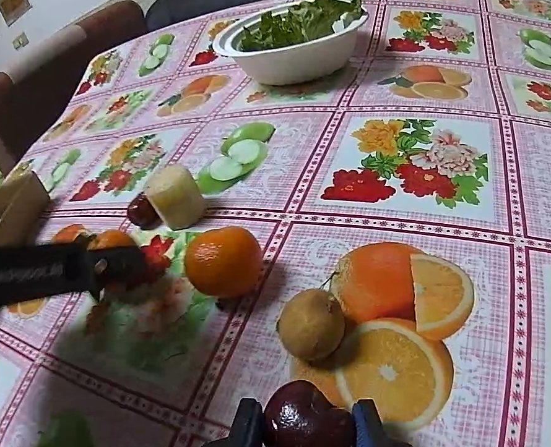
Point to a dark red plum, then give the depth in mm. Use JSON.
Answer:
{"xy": [304, 426], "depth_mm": 99}

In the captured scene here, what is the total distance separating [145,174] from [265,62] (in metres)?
0.14

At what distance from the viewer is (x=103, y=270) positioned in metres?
0.17

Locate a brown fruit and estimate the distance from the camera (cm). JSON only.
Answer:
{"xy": [311, 324], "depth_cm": 13.4}

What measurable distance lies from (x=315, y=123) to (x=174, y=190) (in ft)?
0.40

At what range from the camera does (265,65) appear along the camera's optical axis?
1.057ft

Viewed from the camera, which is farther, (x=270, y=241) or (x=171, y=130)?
(x=171, y=130)

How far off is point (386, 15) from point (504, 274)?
37.5cm

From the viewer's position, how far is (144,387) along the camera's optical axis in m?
0.16

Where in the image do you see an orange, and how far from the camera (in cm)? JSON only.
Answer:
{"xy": [223, 261], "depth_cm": 16.3}

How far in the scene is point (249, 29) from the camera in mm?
384

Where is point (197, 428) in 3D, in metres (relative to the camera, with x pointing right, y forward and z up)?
(-0.033, 0.136, -0.081)

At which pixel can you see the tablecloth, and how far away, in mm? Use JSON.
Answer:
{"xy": [417, 234], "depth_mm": 181}

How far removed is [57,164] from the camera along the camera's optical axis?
411mm

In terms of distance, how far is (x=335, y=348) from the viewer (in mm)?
137

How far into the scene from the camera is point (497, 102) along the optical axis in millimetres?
257

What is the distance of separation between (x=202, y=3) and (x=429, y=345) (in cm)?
166.7

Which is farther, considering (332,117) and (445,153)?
(332,117)

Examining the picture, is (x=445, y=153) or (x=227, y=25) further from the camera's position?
(x=227, y=25)

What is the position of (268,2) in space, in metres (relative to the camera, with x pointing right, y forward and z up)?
(-0.015, 0.486, 0.326)

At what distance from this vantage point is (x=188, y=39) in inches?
19.71
